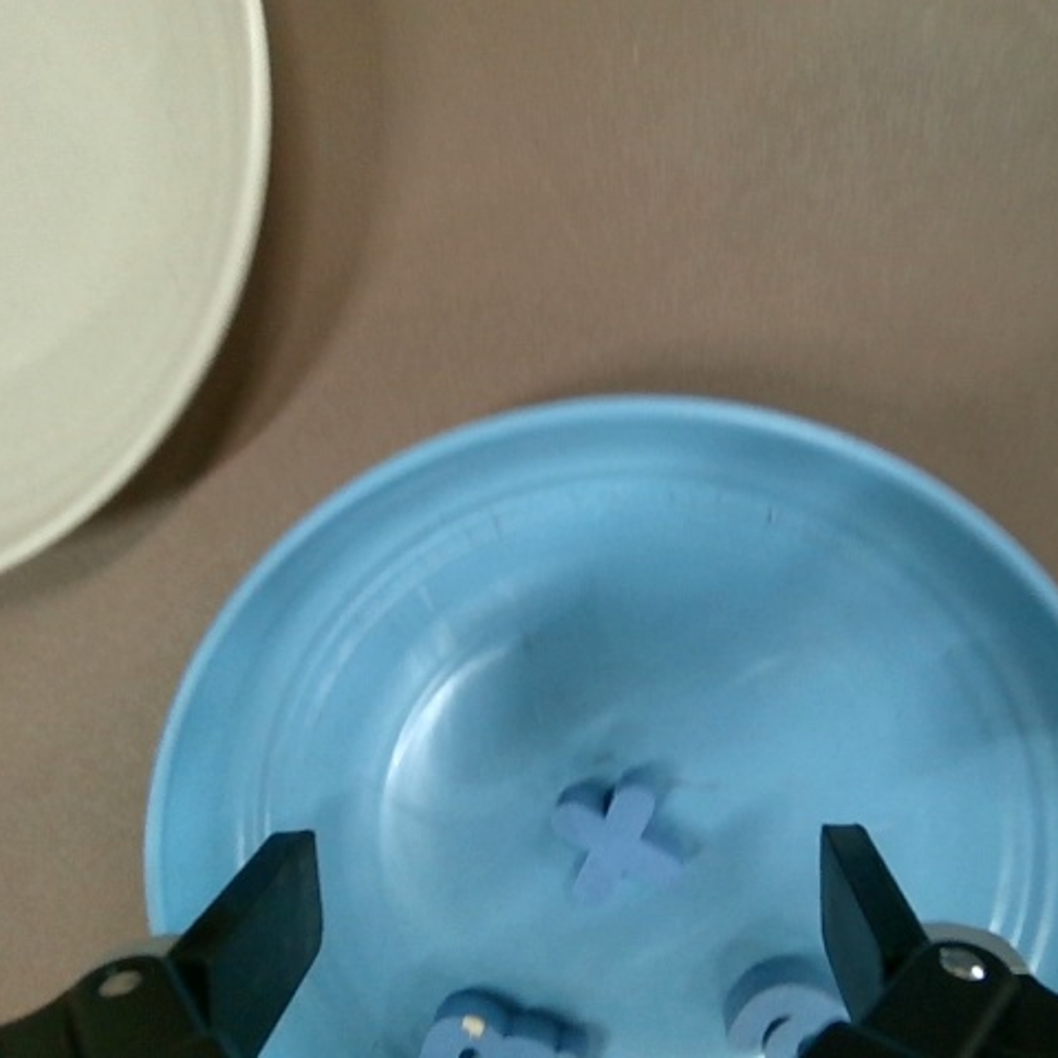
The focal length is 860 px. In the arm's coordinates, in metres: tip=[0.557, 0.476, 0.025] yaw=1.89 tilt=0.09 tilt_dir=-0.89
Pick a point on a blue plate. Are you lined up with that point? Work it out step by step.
Blue plate: at (713, 596)
Spot straight below the gripper: (584, 792)
Gap right in the image ≈ 0.028 m
Gap up in the image ≈ 0.043 m
Image right, in the arm's axes = (cos(yaw), sin(yaw)) = (cos(1.89), sin(1.89)) = (-0.314, 0.949)
Image up, in the arm's axes = (-sin(yaw), cos(yaw)) = (-0.949, -0.314)
Move = gap right × image right + gap up × image up = 0.028 × (-0.314, 0.949) + 0.043 × (-0.949, -0.314) = (-0.050, 0.013) m
Goal = tip + move = (0.557, 0.476) + (-0.050, 0.013) = (0.507, 0.489) m
Distance to move = √((-0.050)² + 0.013²) = 0.052 m
Lined up (within 0.02 m)? 0.052 ≥ 0.02, so no
